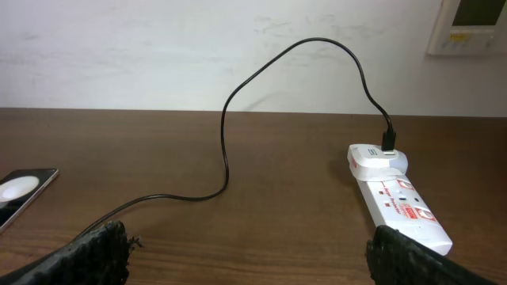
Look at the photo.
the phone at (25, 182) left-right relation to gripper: left
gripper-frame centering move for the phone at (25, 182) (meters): left: 0.34, down: 0.14
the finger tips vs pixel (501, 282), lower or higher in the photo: higher
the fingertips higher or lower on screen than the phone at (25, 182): lower
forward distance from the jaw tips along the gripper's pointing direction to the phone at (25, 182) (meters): 0.25
